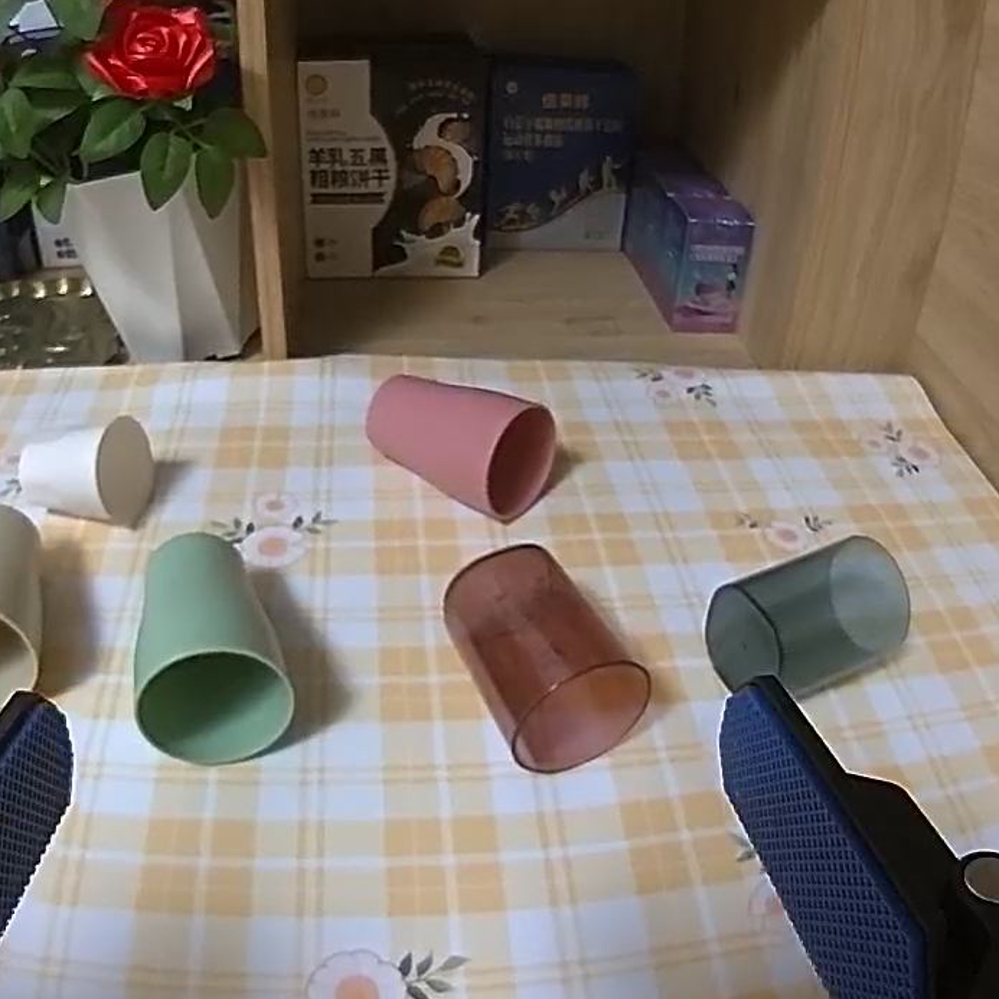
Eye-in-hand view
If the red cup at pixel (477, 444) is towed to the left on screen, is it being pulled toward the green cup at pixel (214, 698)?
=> yes
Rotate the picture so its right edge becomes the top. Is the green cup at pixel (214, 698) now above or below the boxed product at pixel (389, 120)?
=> below
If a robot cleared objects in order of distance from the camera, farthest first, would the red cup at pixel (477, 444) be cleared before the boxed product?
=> no
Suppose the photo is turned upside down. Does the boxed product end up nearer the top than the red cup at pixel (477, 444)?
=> no
